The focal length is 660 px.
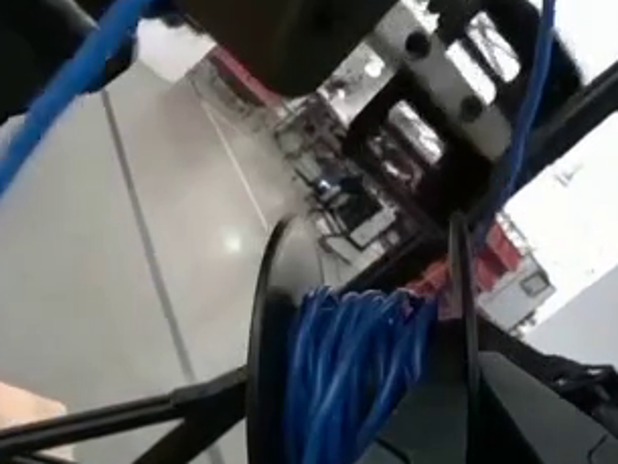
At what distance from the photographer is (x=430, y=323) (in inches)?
4.36

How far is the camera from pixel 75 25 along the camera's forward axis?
1.574 ft

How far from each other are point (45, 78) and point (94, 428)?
12.51 inches

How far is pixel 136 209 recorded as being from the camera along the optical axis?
11.896ft

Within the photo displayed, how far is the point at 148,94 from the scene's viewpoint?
17.121ft

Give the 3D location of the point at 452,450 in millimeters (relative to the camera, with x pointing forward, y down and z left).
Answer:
(67, 23, -15)

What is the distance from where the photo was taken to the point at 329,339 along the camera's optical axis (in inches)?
4.47

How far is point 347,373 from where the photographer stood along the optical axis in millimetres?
107

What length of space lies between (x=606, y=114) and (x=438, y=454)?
2.001ft

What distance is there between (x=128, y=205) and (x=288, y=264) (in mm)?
3641

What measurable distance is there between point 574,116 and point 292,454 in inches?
22.28

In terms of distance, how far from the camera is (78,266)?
285.8 centimetres

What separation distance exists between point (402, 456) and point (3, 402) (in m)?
0.795

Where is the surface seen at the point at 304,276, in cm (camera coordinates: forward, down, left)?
(12.8, 0.9, 0.0)

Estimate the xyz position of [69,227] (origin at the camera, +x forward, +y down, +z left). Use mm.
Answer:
(3007, -12, 1017)

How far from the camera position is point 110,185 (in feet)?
11.943

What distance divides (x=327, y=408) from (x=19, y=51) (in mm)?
453

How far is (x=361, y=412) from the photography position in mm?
108
